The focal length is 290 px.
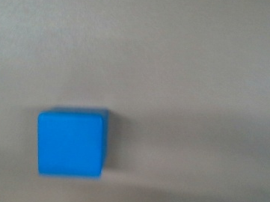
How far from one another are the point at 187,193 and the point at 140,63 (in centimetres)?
13.1

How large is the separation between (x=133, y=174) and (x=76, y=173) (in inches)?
2.69

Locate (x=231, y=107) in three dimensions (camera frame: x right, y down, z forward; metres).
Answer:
(0.088, 0.006, 0.267)

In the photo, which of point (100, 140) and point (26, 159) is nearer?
point (100, 140)

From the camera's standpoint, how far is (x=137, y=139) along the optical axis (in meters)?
0.269

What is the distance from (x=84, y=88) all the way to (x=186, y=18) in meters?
0.108

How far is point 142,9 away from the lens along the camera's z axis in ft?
0.845

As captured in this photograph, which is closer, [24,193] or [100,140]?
[100,140]

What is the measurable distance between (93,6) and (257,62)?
0.503ft

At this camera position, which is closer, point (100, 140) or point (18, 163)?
point (100, 140)

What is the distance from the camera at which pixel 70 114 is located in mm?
223

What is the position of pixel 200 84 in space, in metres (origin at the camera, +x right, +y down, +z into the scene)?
(0.058, -0.015, 0.264)

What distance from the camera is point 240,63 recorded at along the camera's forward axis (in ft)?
0.863

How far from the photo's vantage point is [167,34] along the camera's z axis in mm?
260

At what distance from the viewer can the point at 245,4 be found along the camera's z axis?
258 mm

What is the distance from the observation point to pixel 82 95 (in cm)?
26.5

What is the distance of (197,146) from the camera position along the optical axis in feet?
0.886

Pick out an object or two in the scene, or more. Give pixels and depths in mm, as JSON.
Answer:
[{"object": "blue cube", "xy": [71, 142], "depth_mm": 218}]
